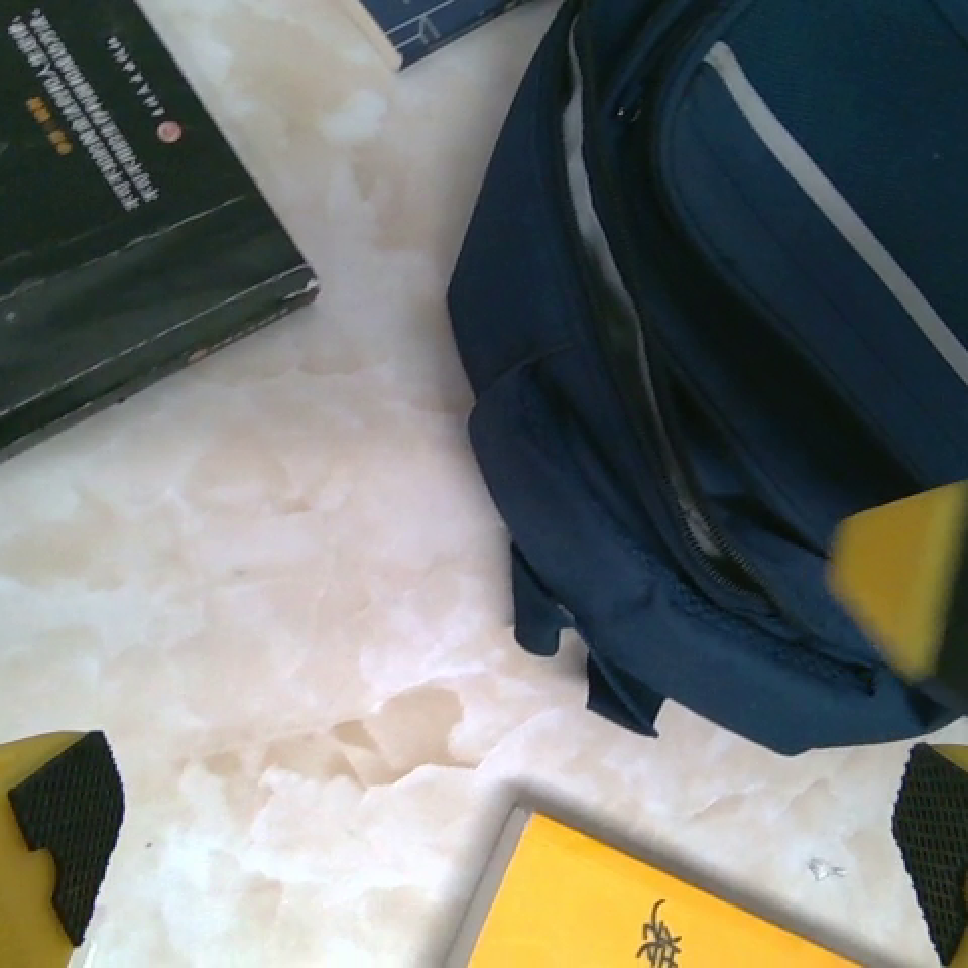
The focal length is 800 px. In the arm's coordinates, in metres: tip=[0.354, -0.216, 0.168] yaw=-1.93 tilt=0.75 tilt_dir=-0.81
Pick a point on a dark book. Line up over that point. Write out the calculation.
Dark book: pixel (33, 243)
Spot straight below the gripper: (315, 706)
Error right in the picture: about -0.085 m
Error up in the picture: about 0.125 m
Picture right, in the arm's axes = (cos(yaw), sin(yaw)) = (cos(-1.93), sin(-1.93)) = (-0.352, -0.936)
Picture up, in the arm's axes = (-sin(yaw), cos(yaw)) = (0.936, -0.352)
Move = error right * picture right + error up * picture up = -0.085 * (-0.352, -0.936) + 0.125 * (0.936, -0.352) = (0.147, 0.036) m
Goal = tip + move = (0.354, -0.216) + (0.147, 0.036) = (0.501, -0.180) m
Distance to move = sqrt(0.147^2 + 0.036^2) = 0.151 m
Already lined up (within 0.02 m)? 0.151 >= 0.02, so no
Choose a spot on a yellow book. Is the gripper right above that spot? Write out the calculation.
Yellow book: pixel (648, 920)
Spot straight below the gripper: (315, 706)
Error right in the picture: about 0.102 m
Error up in the picture: about -0.065 m
Picture right, in the arm's axes = (cos(yaw), sin(yaw)) = (cos(-1.93), sin(-1.93)) = (-0.352, -0.936)
Picture up, in the arm's axes = (-sin(yaw), cos(yaw)) = (0.936, -0.352)
Move = error right * picture right + error up * picture up = 0.102 * (-0.352, -0.936) + (-0.065) * (0.936, -0.352) = (-0.097, -0.073) m
Goal = tip + move = (0.354, -0.216) + (-0.097, -0.073) = (0.257, -0.289) m
Distance to move = sqrt((-0.097)^2 + (-0.073)^2) = 0.121 m
Lined up (within 0.02 m)? 0.121 >= 0.02, so no
